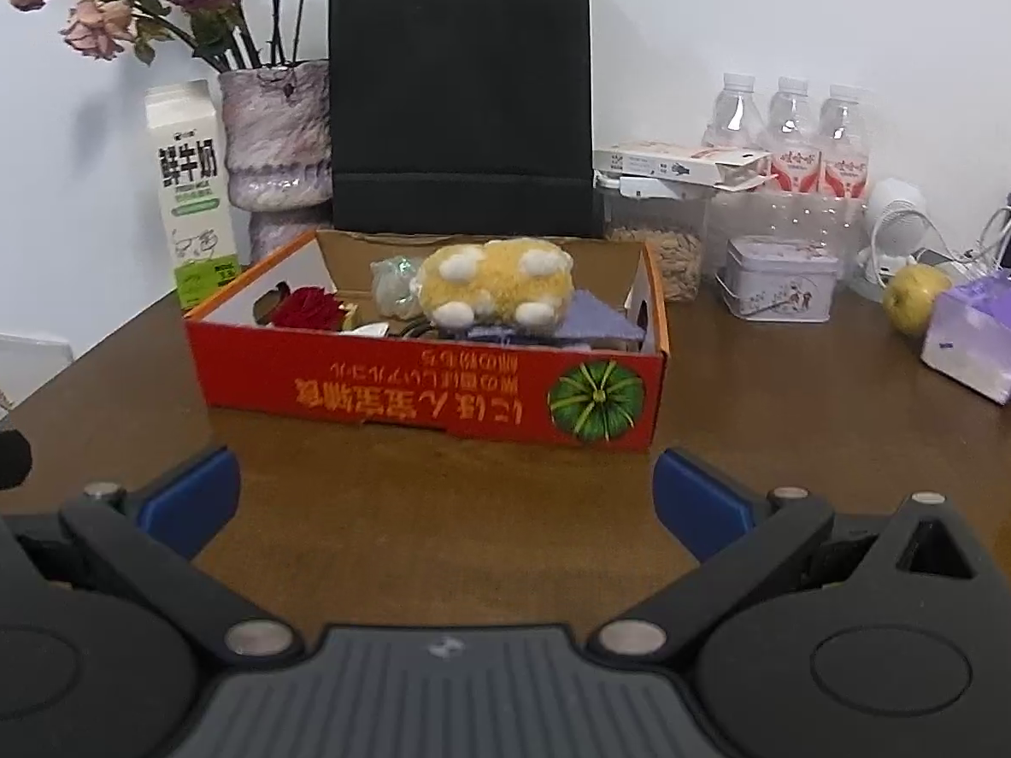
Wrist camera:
### Tap the apple on its left side, camera view. Does the apple end up closer or farther, relative to the pale green ball?
farther

### Suppose I rotate this shot 90° clockwise to make it portrait. Will the yellow plush toy sit higher or lower in the frame than the purple pack?
higher

### Supposing the image were spun a quarter turn four times, would the purple pack lie to the right or left of the yellow plush toy?
right

### Would turning the camera right swing it away from or toward the tin located at (777, 280)?
toward

### Suppose the apple moved straight down the image without any sideways drift. Would it end up in the right half of the frame?
yes

